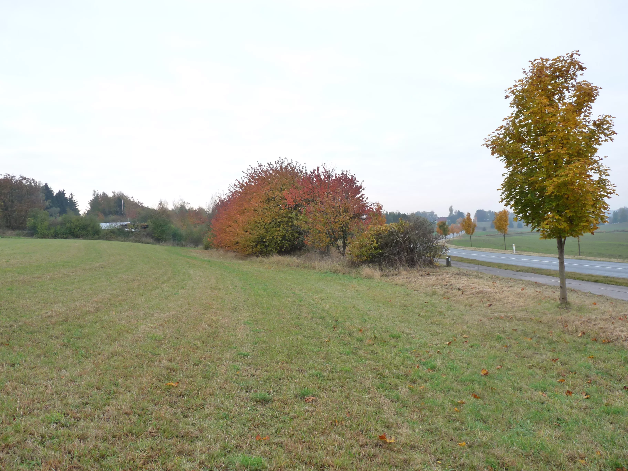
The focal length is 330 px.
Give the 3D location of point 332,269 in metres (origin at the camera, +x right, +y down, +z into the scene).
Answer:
(1.00, 1.86, 18.28)

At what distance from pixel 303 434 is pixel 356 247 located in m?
14.3

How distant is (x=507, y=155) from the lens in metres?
8.47

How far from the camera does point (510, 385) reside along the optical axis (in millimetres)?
4398

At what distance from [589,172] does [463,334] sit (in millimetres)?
4797

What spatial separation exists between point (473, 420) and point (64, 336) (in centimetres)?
638

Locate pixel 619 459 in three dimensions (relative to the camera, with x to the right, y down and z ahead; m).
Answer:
(2.60, 1.90, 2.85)

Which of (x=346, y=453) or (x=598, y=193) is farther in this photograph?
(x=598, y=193)

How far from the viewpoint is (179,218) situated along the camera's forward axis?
7369 centimetres

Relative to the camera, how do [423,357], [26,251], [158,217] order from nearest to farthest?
[423,357] → [26,251] → [158,217]

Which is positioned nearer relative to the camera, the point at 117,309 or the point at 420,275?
the point at 117,309

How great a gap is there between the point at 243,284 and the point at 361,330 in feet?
24.1

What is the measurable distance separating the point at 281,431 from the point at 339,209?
17.4 metres

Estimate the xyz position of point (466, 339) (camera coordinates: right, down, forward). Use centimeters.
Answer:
(293, 201, 645)

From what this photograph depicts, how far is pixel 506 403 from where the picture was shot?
3.91 meters

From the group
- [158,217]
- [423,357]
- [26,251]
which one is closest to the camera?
[423,357]

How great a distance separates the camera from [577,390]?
422 centimetres

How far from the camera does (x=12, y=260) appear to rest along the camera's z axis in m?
16.1

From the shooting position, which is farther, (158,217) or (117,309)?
(158,217)

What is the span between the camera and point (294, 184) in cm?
2634

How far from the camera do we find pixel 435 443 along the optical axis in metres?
3.13

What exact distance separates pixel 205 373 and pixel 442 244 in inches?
626

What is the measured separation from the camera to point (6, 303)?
25.3 feet
